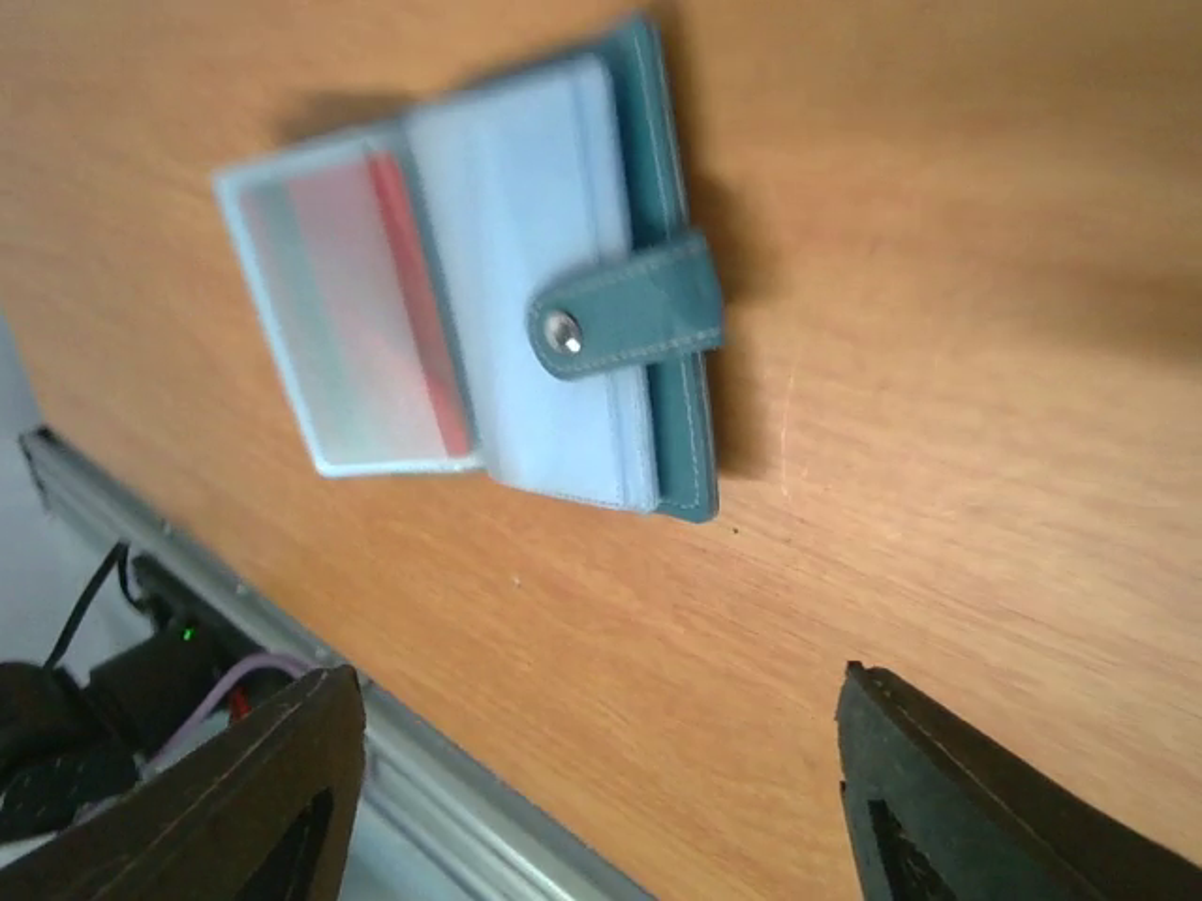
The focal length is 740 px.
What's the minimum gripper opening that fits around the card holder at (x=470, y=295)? About 10.0cm.
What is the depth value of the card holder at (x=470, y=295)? About 18.4cm.
